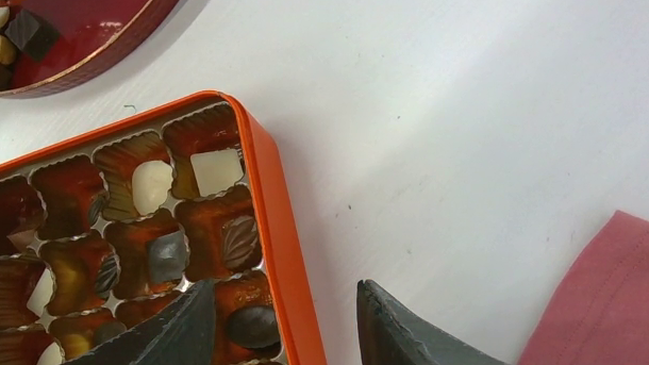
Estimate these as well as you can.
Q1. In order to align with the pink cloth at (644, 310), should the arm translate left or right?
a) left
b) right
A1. b

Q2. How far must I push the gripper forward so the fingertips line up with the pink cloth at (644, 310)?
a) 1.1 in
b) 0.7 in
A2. a

